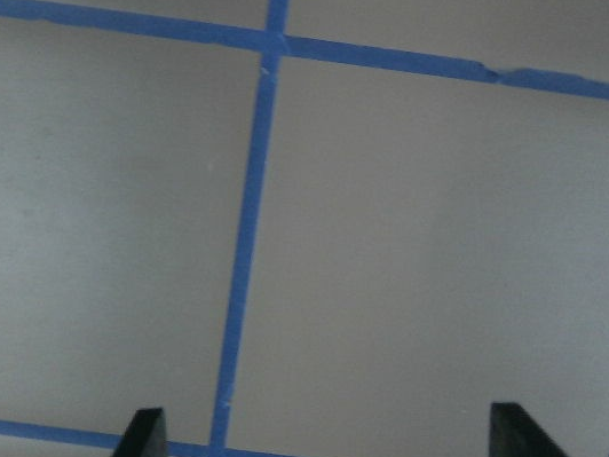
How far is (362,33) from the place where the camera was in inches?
10.55

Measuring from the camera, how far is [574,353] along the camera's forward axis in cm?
31.3

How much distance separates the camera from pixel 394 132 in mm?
280

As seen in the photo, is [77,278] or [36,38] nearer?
[36,38]

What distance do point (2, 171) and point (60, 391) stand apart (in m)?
0.133

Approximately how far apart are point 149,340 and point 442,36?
23.0cm

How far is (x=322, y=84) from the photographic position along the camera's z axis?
0.273 m

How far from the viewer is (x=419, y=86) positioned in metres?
0.275

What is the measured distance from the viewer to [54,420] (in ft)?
1.040

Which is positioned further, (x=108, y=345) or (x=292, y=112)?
(x=108, y=345)

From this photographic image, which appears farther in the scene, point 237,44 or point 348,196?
point 348,196

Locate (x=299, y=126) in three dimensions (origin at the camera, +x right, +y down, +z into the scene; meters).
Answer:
(-0.003, -0.053, 0.278)

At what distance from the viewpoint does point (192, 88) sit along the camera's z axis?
27.2 cm

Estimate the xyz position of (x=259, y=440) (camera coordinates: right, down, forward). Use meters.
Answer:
(-0.027, 0.128, 0.323)

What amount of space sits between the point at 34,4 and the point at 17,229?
0.119 m

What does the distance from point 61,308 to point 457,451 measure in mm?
250

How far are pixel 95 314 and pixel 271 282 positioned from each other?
0.103 metres

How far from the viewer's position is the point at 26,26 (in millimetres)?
263

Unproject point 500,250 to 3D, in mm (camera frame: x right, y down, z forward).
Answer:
(108, 12, 297)

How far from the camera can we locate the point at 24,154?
278 millimetres

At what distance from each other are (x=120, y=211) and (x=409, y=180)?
6.17 inches
